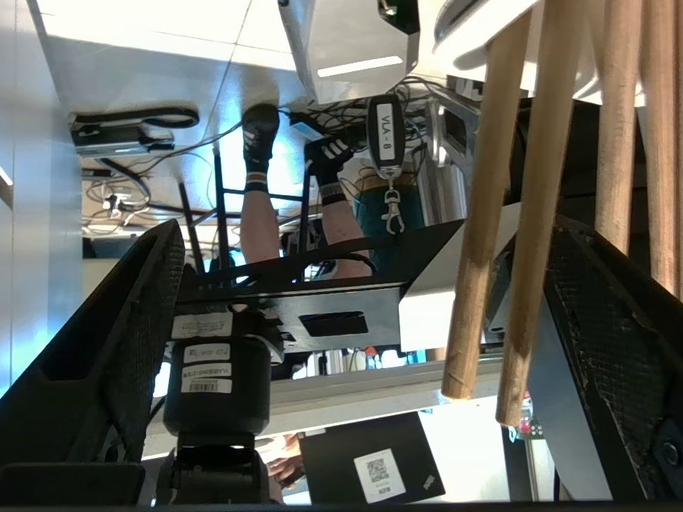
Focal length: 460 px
the spot at x=258, y=138 depth value: 4.1 ft
distance from camera to the spot at x=147, y=106: 3.7 ft
closer: the spot at x=223, y=159 or the spot at x=113, y=61: the spot at x=113, y=61
camera range to the spot at x=275, y=100: 3.8 ft
the spot at x=223, y=159–the spot at x=147, y=106 distance: 1.2 ft
